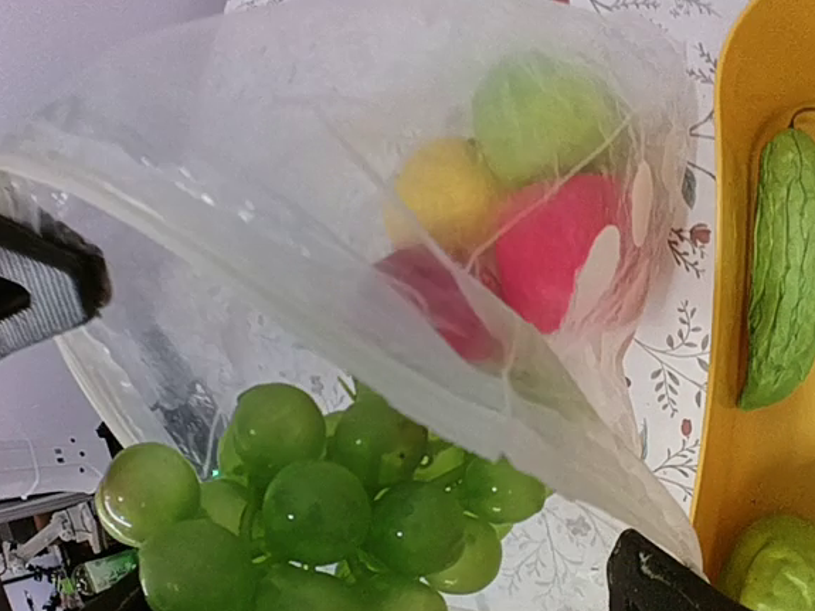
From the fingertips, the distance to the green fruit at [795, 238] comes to 19.2 cm.
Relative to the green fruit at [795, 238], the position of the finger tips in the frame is lower.
